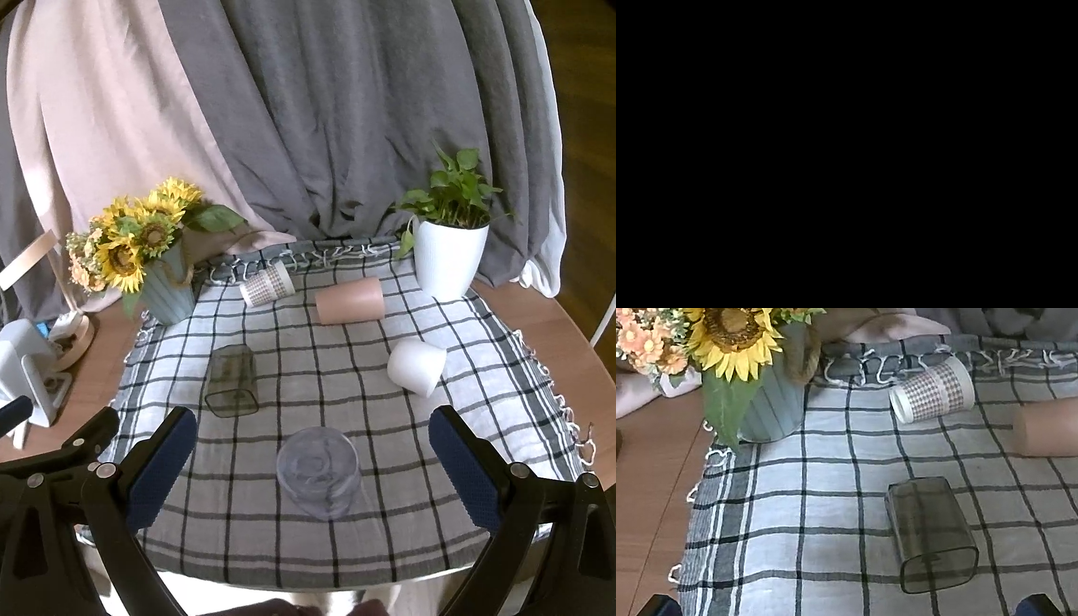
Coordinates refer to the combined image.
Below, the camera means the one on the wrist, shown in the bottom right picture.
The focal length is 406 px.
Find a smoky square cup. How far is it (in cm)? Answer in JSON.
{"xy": [932, 536], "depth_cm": 32.1}
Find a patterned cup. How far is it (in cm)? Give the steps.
Position in the image: (932, 394)
Opposite edges: (925, 367), (937, 417)
Span in the image = √((937 - 925)² + (417 - 367)²) = 51 px
True span ≈ 6.5 cm
Depth = focal length × true span / span in the image = 406 × 6.5 / 51 = 51.7 cm
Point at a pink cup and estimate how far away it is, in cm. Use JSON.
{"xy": [1060, 425], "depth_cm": 41.1}
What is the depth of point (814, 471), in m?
0.467
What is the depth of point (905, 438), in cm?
49.4
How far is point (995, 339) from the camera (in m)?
0.574
